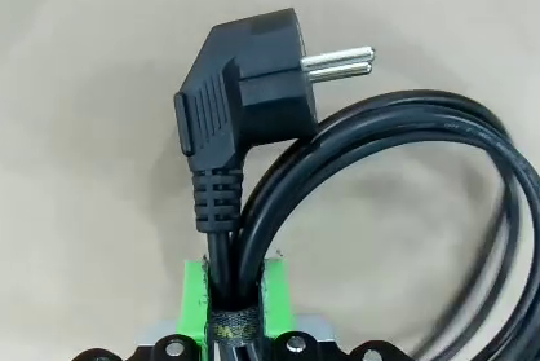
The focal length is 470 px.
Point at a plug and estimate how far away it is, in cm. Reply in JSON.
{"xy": [244, 96], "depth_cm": 12.4}
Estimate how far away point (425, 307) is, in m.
0.210
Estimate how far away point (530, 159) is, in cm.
19.4
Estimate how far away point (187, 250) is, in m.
0.188
